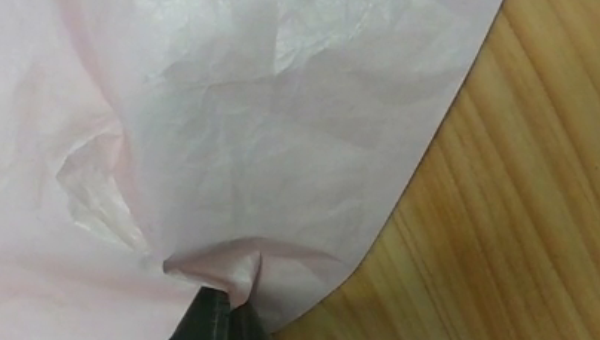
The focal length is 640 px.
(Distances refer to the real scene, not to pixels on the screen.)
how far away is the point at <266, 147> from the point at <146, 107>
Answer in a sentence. They're about 2.6 cm apart.
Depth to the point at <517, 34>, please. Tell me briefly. Roughly 10.8 cm.
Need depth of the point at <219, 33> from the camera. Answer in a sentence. That's 12.1 cm.
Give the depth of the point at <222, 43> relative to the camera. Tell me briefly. 12.2 cm or so.
